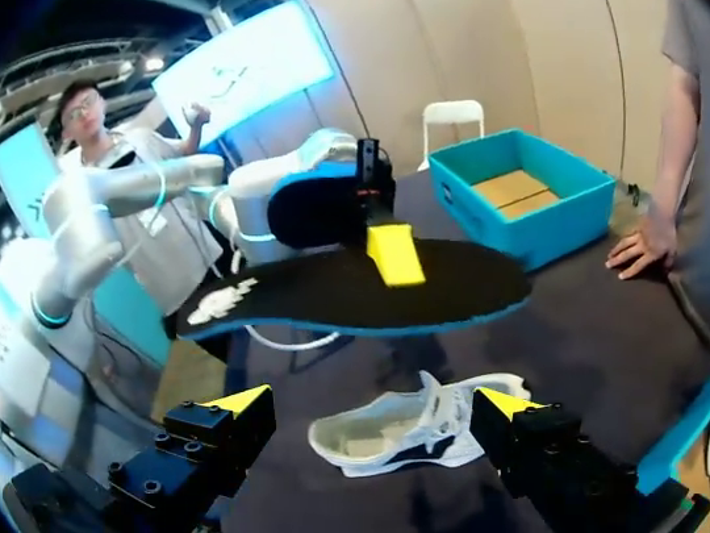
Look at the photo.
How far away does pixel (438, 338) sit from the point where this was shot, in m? 0.445 metres
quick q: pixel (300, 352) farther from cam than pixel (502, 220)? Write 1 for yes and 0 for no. 1
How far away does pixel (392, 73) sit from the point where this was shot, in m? 1.547 metres
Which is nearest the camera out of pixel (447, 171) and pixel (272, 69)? Pixel (447, 171)
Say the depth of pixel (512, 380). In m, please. 0.294 metres
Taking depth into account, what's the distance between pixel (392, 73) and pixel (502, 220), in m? 1.707 metres
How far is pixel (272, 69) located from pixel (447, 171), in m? 1.436 metres
